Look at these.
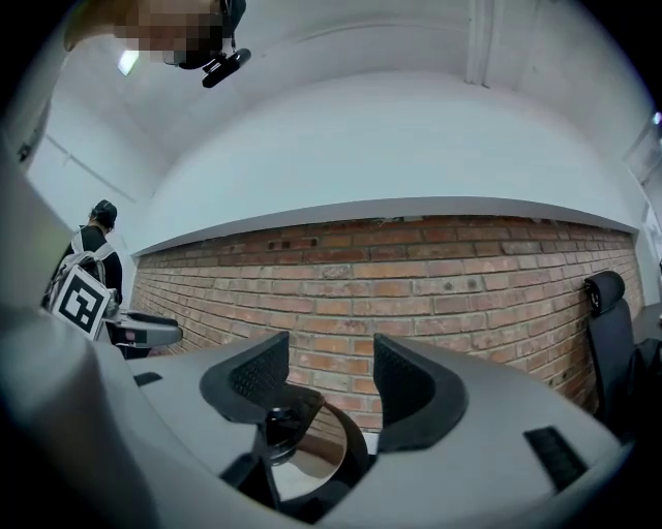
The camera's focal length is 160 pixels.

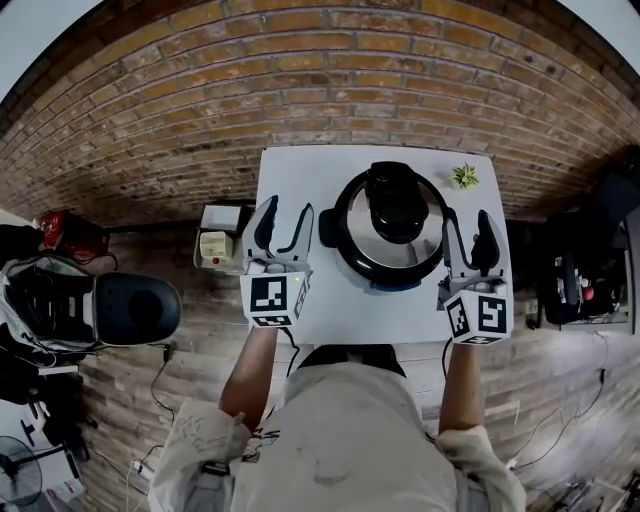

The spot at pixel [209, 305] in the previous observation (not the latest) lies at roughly 620 mm from the camera.
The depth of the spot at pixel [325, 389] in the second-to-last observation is 389 mm.
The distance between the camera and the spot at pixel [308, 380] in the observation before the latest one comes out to 408 mm.
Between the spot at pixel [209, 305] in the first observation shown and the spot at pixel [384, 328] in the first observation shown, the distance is 760 mm.
